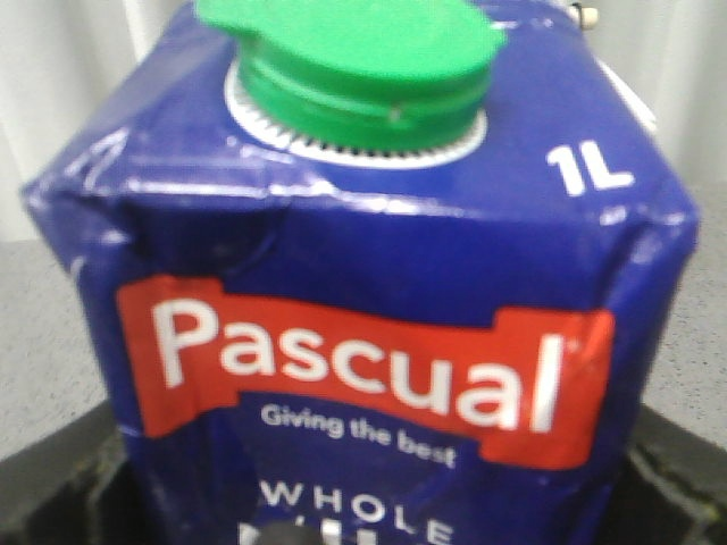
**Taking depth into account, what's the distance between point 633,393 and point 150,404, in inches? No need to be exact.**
2 inches

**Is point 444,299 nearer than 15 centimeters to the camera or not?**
Yes

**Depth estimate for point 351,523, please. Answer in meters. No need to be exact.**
0.08 meters

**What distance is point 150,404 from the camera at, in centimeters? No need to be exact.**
7 centimeters

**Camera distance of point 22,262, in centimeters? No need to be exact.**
45 centimeters

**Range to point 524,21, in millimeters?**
82 millimeters

